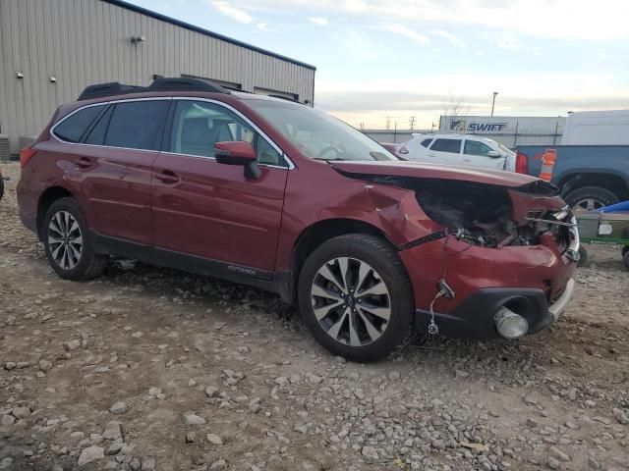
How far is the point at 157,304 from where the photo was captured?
13.6ft

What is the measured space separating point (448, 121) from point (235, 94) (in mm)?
36826

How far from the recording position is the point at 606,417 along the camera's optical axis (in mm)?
2682

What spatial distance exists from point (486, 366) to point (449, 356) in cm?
24

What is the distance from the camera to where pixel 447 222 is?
294cm

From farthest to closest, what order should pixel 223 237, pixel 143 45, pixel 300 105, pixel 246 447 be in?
pixel 143 45, pixel 300 105, pixel 223 237, pixel 246 447

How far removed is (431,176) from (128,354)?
223 cm

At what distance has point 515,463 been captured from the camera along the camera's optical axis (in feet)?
7.57

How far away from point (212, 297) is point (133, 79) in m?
16.6

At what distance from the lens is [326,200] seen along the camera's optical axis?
3148 millimetres

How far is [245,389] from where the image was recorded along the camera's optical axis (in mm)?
2869

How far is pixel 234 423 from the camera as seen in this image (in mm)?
2531

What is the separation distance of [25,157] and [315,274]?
3.51 meters

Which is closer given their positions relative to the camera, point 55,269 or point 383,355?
point 383,355

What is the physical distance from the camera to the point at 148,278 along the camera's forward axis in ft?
16.0

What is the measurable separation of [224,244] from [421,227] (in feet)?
4.80

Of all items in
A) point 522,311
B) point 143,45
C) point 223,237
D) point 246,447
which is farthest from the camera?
point 143,45

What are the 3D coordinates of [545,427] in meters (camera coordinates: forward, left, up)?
(2.58, -1.20, -1.00)

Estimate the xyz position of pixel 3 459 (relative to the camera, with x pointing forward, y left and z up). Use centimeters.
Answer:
(220, 138, -99)

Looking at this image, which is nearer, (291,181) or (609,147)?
(291,181)

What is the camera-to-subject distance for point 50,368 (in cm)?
302

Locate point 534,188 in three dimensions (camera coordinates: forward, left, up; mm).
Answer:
(3051, -1347, 286)

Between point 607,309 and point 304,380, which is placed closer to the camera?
point 304,380
